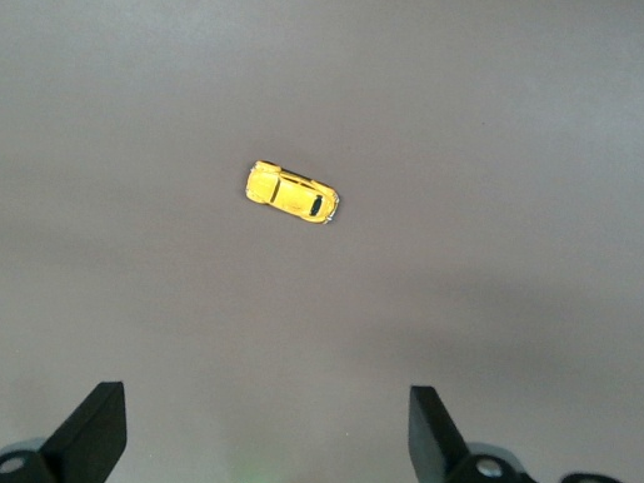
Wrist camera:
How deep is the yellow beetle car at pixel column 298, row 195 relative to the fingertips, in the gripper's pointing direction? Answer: 39.8 centimetres in the pointing direction.
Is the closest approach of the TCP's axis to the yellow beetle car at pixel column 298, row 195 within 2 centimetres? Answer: no
